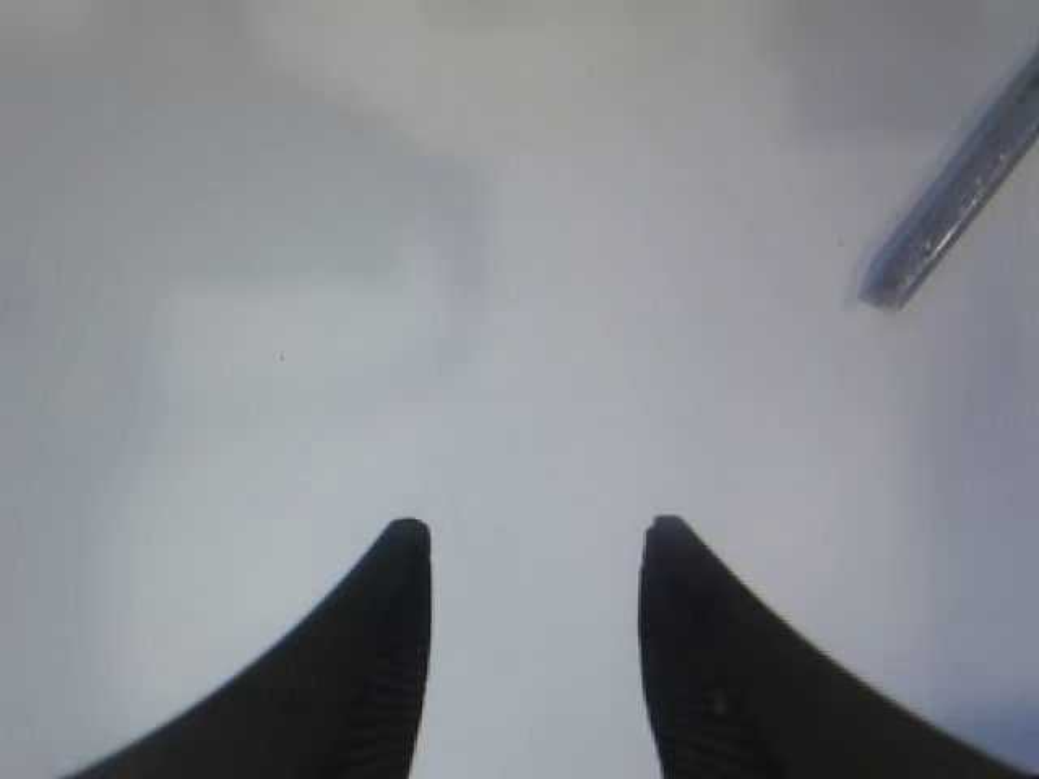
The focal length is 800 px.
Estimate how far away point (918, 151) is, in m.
0.30
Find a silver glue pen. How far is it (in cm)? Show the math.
Pixel: (958, 195)
Edge pixels: (942, 168), (985, 202)
Size in pixels = √((985 - 942)² + (202 - 168)²) = 55 px
Actual size ≈ 2.0 cm
Distance from the camera = focal length × actual size / size in pixels = 800 × 2.0 / 55 = 29.1 cm
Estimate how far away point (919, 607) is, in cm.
31.7
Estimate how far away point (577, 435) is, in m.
0.32
